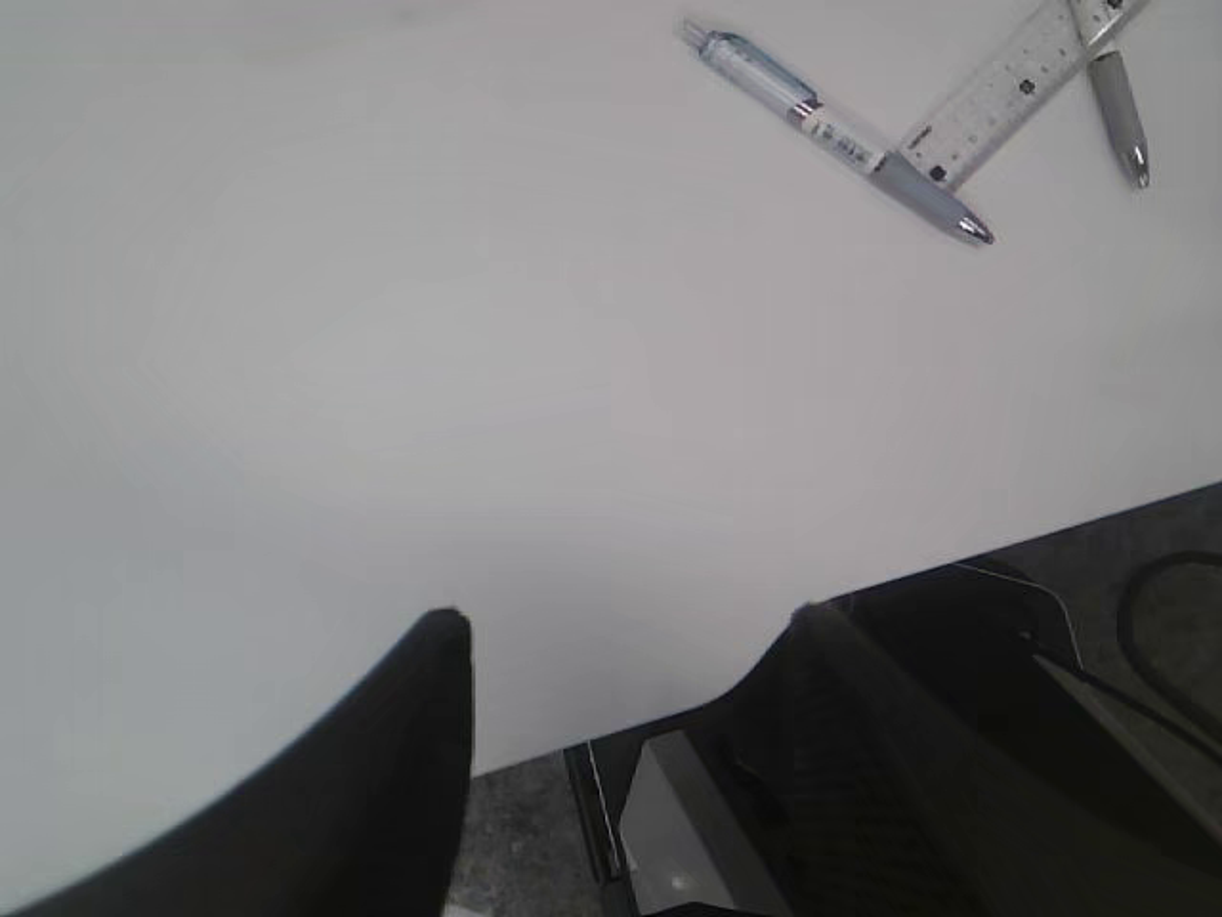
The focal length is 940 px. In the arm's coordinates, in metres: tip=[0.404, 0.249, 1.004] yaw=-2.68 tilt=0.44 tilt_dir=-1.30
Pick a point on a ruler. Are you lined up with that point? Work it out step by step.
Ruler: pixel (951, 142)
Where the gripper would land: (563, 551)
Error right in the picture ~ 0.154 m
Error up in the picture ~ 0.164 m
Picture right, in the arm's axes = (cos(yaw), sin(yaw)) = (cos(-2.68), sin(-2.68)) = (-0.895, -0.445)
Picture up, in the arm's axes = (-sin(yaw), cos(yaw)) = (0.445, -0.895)
Move = error right * picture right + error up * picture up = 0.154 * (-0.895, -0.445) + 0.164 * (0.445, -0.895) = (-0.065, -0.215) m
Target = tip + move = (0.404, 0.249) + (-0.065, -0.215) = (0.339, 0.034) m
Length of the move = sqrt((-0.065)**2 + (-0.215)**2) = 0.225 m
Lined up (within 0.02 m)? 0.225 >= 0.02, so no
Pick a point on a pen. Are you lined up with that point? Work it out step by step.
Pen: pixel (728, 52)
Where the gripper would land: (563, 551)
Error right in the picture ~ 0.061 m
Error up in the picture ~ 0.194 m
Picture right, in the arm's axes = (cos(yaw), sin(yaw)) = (cos(-2.68), sin(-2.68)) = (-0.895, -0.445)
Picture up, in the arm's axes = (-sin(yaw), cos(yaw)) = (0.445, -0.895)
Move = error right * picture right + error up * picture up = 0.061 * (-0.895, -0.445) + 0.194 * (0.445, -0.895) = (0.032, -0.201) m
Target = tip + move = (0.404, 0.249) + (0.032, -0.201) = (0.436, 0.048) m
Length of the move = sqrt(0.032**2 + (-0.201)**2) = 0.204 m
Lined up (within 0.02 m)? 0.204 >= 0.02, so no
